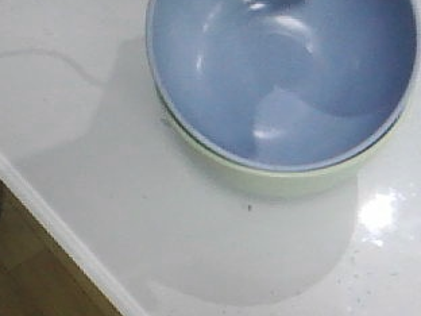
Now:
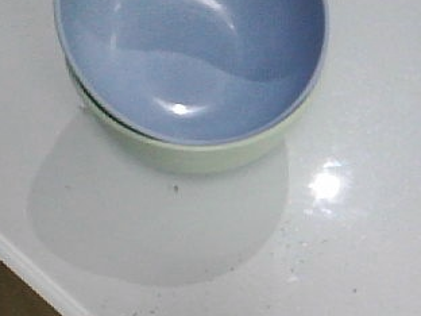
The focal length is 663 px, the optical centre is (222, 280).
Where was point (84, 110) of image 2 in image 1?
[166, 123]
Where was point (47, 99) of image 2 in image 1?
[132, 110]
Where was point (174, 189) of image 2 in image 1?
[248, 209]
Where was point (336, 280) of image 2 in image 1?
[401, 315]
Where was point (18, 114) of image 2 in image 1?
[103, 122]
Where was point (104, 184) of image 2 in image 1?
[179, 197]
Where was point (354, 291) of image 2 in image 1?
out of view
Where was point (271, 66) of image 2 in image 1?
[356, 97]
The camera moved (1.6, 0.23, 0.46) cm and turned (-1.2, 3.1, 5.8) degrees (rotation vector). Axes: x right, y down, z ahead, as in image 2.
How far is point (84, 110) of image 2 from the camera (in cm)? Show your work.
Match in image 1: (166, 123)
Lens distortion: small
With the camera's turn undone = (166, 123) rotated by (1.2, -3.1, -5.8) degrees = (113, 116)
Parallax in x = 113 − 84 = 29 px
Pixels from centre = 113 − 222 = -109 px
Depth = (focal length × move right − pixels from centre × move ahead) / parallax = (663 × 1.6 − (-109) × 0.46) / 29 = (1060.8 − (-50.14)) / 29 = 1110.94 / 29 = 38.3 cm
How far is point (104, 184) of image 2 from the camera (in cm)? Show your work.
Match in image 1: (179, 197)
Lens distortion: small
With the camera's turn undone = (179, 197) rotated by (1.2, -3.1, -5.8) degrees = (134, 189)
Parallax in x = 134 − 104 = 30 px
Pixels from centre = 134 − 222 = -88 px
Depth = (focal length × move right − pixels from centre × move ahead) / parallax = (663 × 1.6 − (-88) × 0.46) / 30 = (1060.8 − (-40.48)) / 30 = 1101.28 / 30 = 36.7 cm
